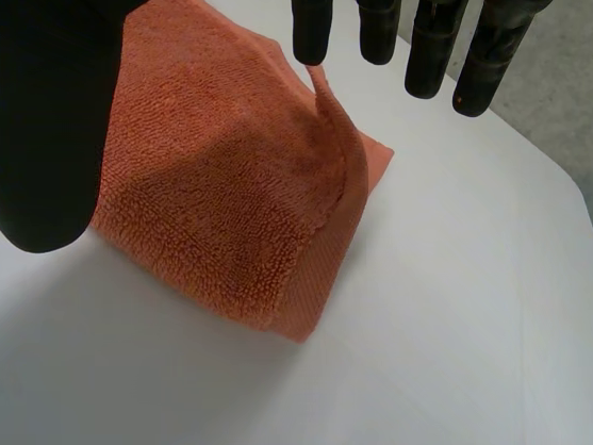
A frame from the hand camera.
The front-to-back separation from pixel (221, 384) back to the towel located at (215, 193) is 44 mm.
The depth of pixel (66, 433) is 137 mm.
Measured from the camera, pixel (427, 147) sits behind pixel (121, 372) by 241 mm.
